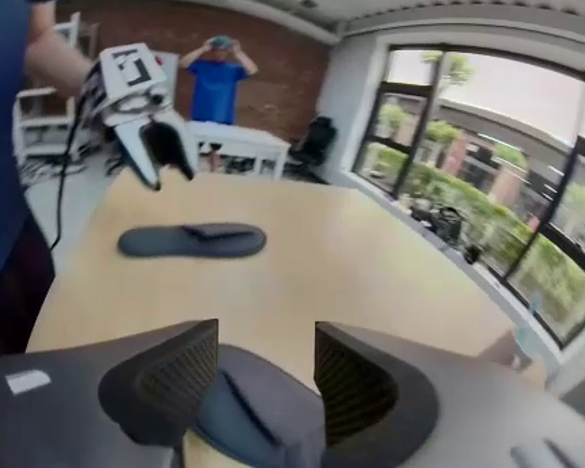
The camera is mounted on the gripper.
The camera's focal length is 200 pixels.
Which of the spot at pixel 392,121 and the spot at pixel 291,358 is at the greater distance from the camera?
the spot at pixel 392,121
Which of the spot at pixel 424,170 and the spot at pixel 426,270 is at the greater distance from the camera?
the spot at pixel 424,170
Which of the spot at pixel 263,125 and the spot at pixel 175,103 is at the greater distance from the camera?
the spot at pixel 263,125
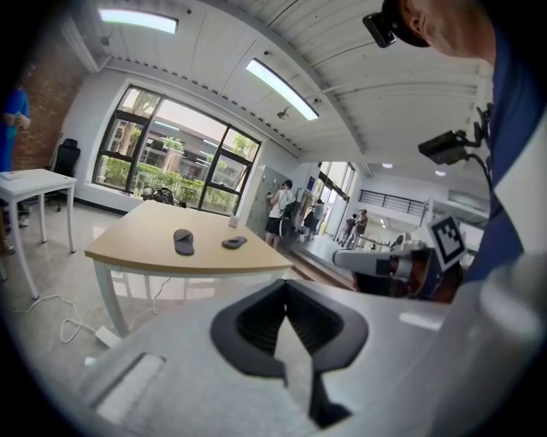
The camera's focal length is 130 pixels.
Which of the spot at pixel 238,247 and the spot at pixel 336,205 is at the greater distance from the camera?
the spot at pixel 336,205
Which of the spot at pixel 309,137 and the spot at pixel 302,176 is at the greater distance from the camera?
the spot at pixel 302,176
